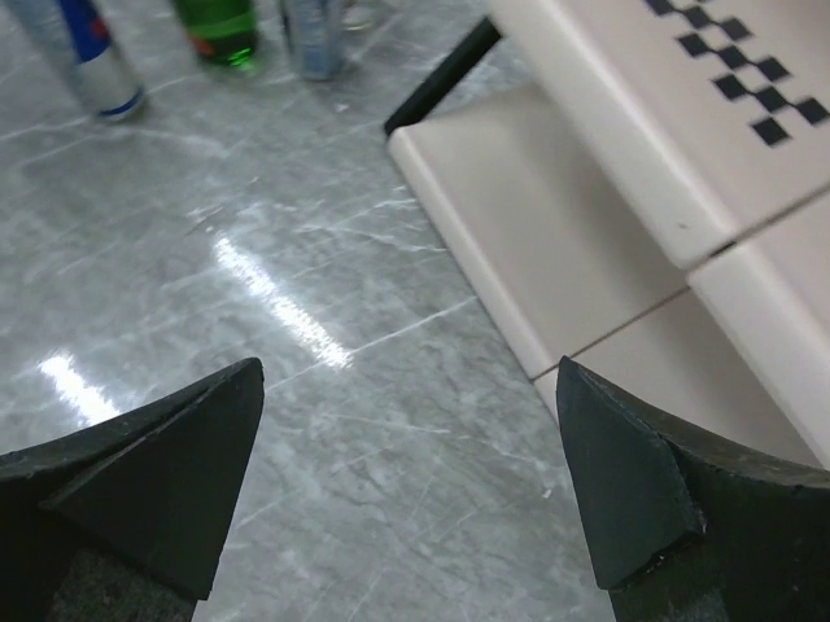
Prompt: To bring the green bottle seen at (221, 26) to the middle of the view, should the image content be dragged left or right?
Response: Right.

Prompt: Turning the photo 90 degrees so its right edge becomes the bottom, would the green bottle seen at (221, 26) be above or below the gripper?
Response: Above.

